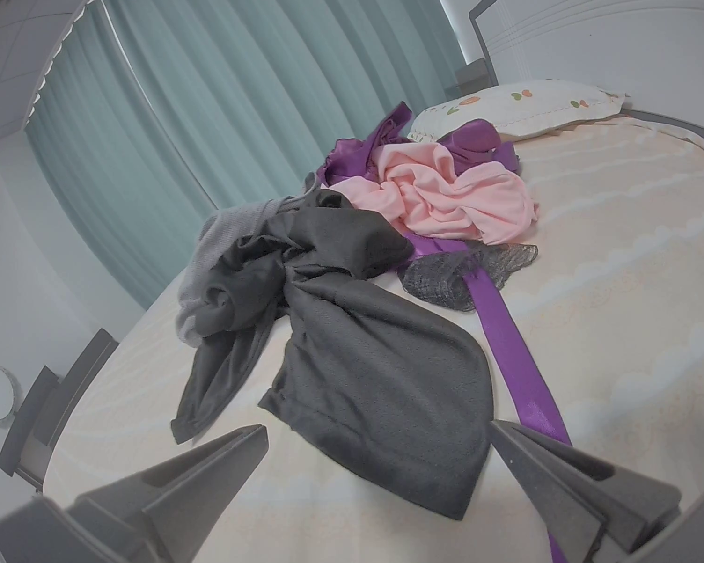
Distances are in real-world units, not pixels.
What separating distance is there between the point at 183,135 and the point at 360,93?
1.098 metres

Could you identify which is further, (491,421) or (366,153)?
(366,153)

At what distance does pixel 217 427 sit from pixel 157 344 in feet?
1.455

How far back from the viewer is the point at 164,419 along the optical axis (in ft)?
0.718

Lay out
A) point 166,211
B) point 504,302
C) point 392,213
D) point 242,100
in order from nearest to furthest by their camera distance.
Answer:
point 504,302 < point 392,213 < point 242,100 < point 166,211

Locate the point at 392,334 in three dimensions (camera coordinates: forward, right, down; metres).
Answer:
(0.145, 0.025, 0.032)

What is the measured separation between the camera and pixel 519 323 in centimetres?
11.9

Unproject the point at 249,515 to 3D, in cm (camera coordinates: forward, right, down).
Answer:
(9.8, -6.4, 13.4)

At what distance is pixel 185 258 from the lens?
5.824 feet

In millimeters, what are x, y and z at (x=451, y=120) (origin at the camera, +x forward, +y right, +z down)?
(432, 197, -340)

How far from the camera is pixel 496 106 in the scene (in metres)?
0.378

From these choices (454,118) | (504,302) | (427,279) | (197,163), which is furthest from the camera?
(197,163)

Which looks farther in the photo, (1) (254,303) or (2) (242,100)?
(2) (242,100)

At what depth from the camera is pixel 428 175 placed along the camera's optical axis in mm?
209

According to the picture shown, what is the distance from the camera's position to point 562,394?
0.256 feet

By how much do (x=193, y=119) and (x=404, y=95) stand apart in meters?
1.234

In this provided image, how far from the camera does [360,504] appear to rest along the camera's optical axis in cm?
8.5

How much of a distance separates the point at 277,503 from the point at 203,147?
69.87 inches

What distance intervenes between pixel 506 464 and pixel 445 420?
0.033 m

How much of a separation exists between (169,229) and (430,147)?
207.5cm

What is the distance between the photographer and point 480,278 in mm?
154

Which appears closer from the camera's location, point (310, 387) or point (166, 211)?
point (310, 387)

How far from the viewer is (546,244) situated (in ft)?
0.499
